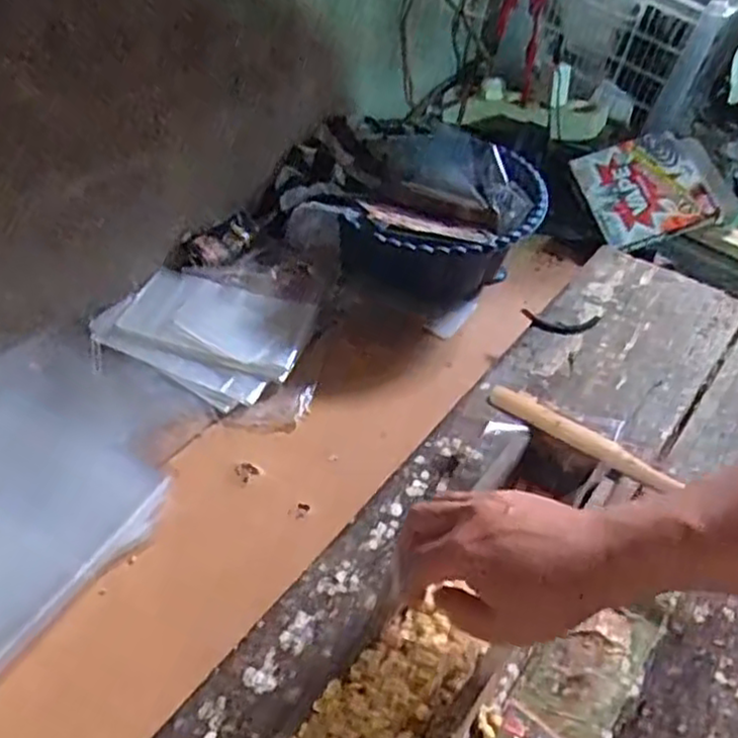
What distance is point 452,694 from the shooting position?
0.478m

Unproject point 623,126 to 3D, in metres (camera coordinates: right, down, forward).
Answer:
(0.345, -0.329, 0.995)

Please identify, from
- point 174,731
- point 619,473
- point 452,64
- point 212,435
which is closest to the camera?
point 174,731

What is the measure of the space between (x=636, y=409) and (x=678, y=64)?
513 millimetres

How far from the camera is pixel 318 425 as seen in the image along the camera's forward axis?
696 millimetres

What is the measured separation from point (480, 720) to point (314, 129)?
2.191ft

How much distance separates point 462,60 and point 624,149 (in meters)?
0.270

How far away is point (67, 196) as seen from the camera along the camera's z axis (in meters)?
0.659

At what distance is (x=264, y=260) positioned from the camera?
2.839ft

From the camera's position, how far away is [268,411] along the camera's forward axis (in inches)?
27.73

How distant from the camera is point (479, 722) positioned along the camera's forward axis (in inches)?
19.06

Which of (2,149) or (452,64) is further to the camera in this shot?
(452,64)

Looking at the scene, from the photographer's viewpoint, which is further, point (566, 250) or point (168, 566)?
point (566, 250)

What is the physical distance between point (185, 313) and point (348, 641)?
1.283ft

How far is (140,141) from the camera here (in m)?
0.681

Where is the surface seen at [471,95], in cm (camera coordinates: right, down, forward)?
(14.8, -39.5, 105.7)

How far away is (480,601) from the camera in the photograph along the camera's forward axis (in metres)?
0.430

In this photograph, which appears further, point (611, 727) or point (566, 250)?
point (566, 250)

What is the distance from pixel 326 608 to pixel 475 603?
15.2 cm

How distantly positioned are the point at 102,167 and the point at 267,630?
16.96 inches

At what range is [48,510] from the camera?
61.4 cm

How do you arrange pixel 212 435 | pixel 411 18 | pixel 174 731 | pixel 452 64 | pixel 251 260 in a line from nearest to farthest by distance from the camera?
pixel 174 731
pixel 212 435
pixel 251 260
pixel 411 18
pixel 452 64

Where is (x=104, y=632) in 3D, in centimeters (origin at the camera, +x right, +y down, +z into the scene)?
(-19.5, 19.4, 54.0)
